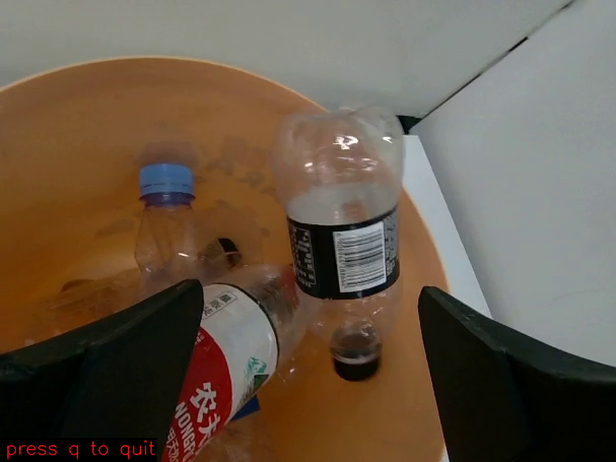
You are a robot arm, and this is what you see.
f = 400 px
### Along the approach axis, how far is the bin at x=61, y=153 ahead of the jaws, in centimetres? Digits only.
6.2

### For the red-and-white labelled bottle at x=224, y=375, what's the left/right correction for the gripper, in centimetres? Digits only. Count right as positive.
-3.5

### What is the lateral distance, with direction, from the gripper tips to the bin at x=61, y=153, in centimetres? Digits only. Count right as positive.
-11.3

